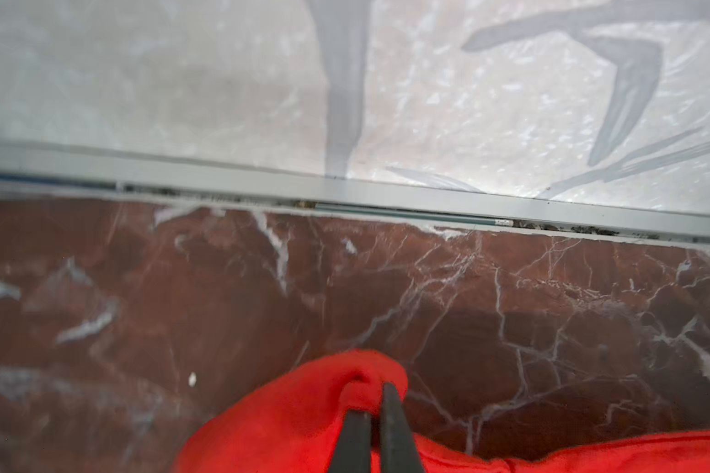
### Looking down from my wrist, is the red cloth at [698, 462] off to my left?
No.

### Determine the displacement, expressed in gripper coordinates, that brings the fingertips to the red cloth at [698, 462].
20.7 cm to the right; 12.6 cm down; 4.8 cm forward.

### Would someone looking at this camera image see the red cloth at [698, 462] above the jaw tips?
No.

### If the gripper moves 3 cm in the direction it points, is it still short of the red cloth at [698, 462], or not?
Yes.

